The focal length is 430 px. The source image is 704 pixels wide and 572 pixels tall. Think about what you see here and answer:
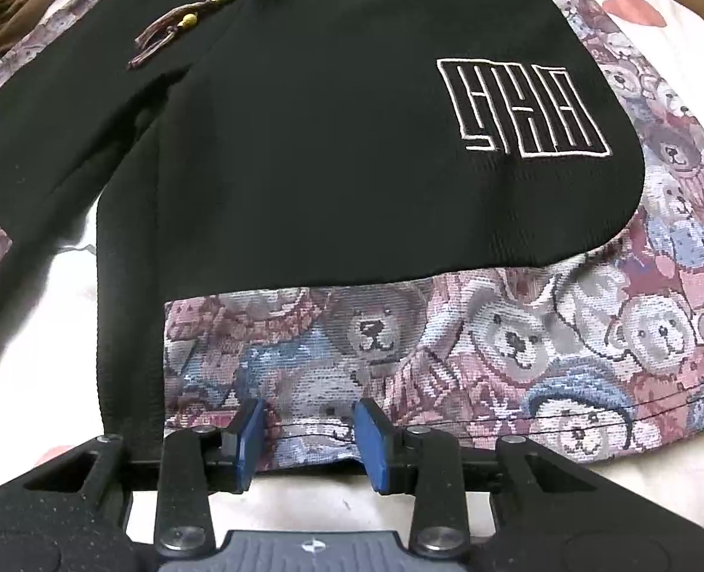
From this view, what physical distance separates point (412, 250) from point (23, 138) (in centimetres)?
29.2

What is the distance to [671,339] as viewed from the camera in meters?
0.15

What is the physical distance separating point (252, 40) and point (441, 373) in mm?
231

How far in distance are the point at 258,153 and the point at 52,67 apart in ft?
0.95

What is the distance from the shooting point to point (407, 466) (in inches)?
3.43

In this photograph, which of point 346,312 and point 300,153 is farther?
point 300,153

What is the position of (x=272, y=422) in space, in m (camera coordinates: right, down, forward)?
(-0.030, 0.051, 0.157)

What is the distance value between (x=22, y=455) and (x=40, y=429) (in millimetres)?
22

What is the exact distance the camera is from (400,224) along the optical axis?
183mm

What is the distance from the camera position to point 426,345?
16.4 cm

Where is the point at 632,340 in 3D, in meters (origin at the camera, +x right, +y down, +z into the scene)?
(0.118, 0.021, 0.154)

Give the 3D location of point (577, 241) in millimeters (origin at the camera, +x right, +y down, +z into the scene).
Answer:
(100, -20, 175)

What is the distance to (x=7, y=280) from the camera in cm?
18.9

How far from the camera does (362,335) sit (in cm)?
16.6

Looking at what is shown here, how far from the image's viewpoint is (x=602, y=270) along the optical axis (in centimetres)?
17.0

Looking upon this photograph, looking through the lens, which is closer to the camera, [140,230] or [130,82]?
[140,230]

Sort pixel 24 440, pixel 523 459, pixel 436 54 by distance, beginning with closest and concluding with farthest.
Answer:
pixel 523 459 → pixel 24 440 → pixel 436 54

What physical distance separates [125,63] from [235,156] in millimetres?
167

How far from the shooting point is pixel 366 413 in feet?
0.39

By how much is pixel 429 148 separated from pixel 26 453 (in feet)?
0.85

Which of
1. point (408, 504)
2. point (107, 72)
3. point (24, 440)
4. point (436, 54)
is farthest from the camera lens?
point (107, 72)

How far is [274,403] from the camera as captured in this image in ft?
0.52
